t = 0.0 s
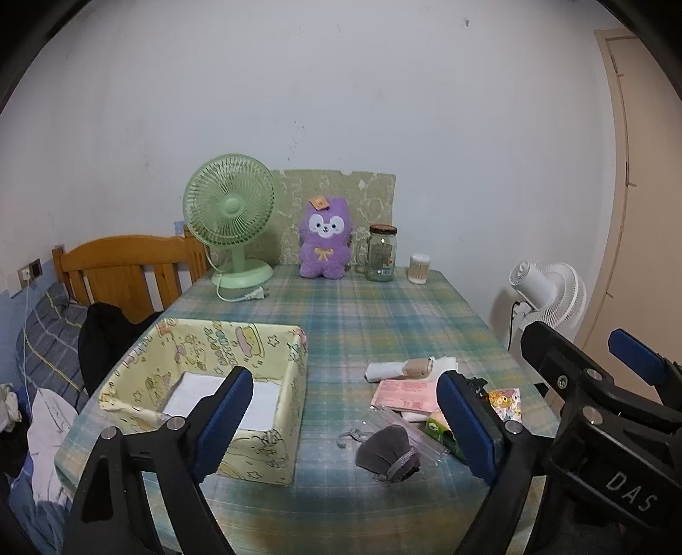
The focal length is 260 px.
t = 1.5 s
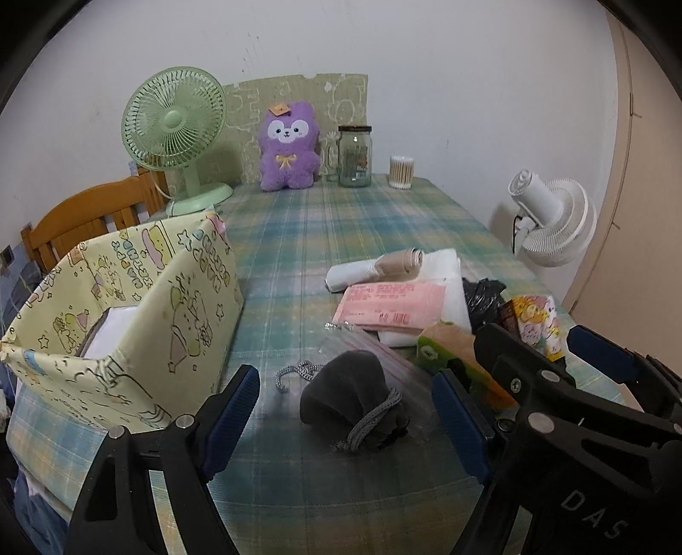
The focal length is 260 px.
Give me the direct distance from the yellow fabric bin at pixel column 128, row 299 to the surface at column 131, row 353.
20 centimetres
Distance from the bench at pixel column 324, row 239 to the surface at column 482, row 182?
61 centimetres
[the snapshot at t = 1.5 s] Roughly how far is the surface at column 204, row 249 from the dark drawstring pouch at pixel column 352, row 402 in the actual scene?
13 centimetres
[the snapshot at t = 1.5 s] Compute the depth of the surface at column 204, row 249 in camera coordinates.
16 centimetres
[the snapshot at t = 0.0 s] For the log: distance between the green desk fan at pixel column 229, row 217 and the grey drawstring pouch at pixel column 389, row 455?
52 centimetres
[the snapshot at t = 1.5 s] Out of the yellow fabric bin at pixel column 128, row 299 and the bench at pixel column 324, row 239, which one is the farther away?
the bench
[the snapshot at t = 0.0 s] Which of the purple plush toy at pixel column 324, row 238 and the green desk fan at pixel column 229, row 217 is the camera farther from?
the purple plush toy
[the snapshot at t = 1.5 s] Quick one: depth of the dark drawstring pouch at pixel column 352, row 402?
13 centimetres
